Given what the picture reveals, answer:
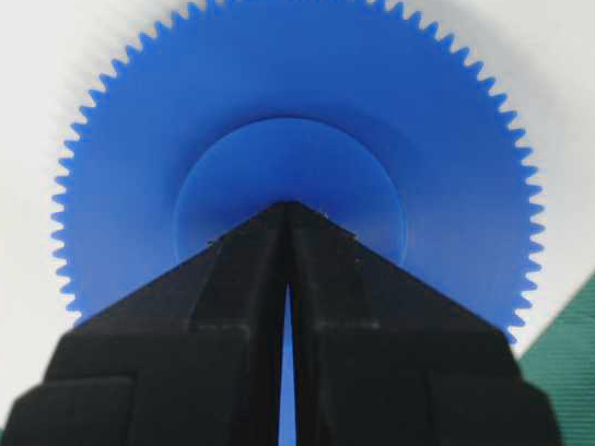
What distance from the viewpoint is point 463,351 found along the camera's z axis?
8.0cm

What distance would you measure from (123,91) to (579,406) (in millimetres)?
144

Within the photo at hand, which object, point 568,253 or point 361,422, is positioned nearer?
point 361,422

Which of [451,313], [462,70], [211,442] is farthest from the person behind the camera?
[462,70]

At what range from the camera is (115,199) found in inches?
6.73

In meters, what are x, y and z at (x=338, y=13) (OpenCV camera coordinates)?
(0.009, -0.048, 0.163)

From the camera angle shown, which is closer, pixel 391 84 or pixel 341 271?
pixel 341 271

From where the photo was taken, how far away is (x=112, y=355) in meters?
0.078

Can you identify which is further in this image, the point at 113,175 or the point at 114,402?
the point at 113,175

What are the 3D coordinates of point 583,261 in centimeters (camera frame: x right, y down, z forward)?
(6.9, 0.9, 17.2)

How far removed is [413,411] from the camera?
0.070m

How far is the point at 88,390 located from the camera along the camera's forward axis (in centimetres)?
7.1

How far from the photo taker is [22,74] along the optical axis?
164 millimetres

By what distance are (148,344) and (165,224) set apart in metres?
0.093

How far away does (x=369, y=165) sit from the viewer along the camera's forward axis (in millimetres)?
167

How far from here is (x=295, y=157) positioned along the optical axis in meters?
0.167

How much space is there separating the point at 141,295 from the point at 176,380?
28 mm

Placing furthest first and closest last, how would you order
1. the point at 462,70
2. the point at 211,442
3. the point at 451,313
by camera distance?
the point at 462,70
the point at 451,313
the point at 211,442

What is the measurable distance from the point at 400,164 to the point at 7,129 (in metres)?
0.094

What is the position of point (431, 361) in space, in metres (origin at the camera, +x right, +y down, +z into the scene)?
(0.015, 0.015, 0.078)

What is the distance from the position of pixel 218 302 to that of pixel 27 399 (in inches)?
1.23

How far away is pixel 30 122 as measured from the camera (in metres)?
0.168

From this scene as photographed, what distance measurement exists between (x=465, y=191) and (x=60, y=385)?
0.119m
